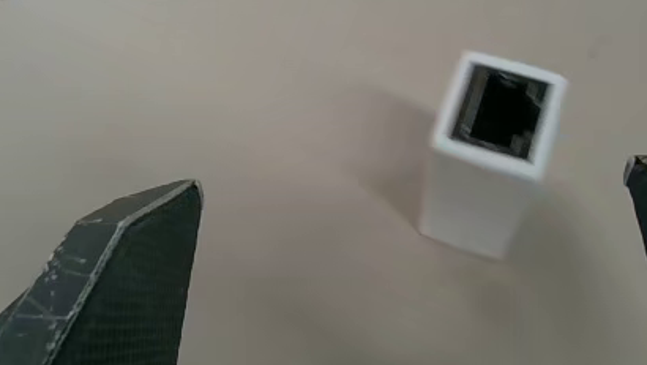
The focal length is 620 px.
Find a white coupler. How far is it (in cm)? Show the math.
Pixel: (493, 155)
Edge pixels: (429, 136), (545, 172)
Span in the image = √((545 − 429)² + (172 − 136)²) = 121 px
True span ≈ 2.0 cm
Depth = focal length × true span ÷ span in the image = 620 × 2.0 ÷ 121 = 10.2 cm
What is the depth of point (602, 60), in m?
0.141
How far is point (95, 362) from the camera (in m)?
0.065
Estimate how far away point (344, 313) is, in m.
0.116
